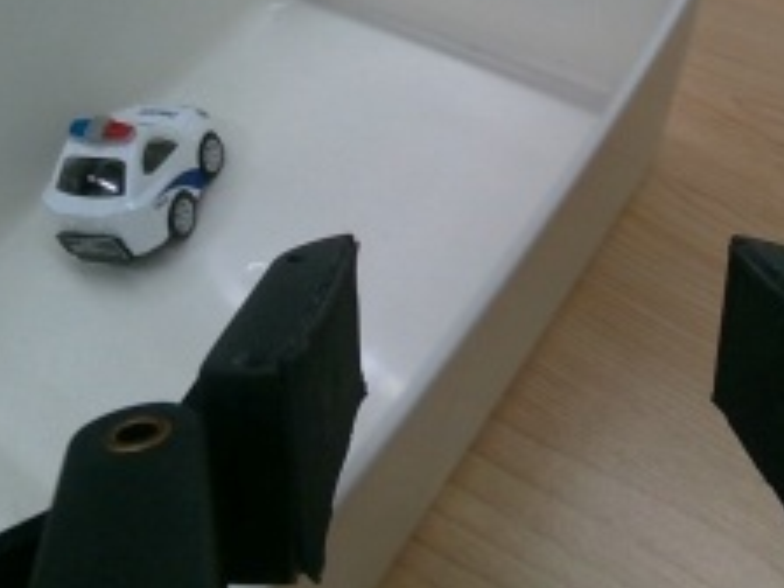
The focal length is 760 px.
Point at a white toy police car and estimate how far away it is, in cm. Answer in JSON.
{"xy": [138, 169], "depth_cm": 23.5}
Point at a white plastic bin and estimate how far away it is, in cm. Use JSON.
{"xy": [428, 54], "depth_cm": 30.0}
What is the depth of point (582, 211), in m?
0.18
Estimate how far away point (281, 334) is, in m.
0.08
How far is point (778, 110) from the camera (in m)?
0.27
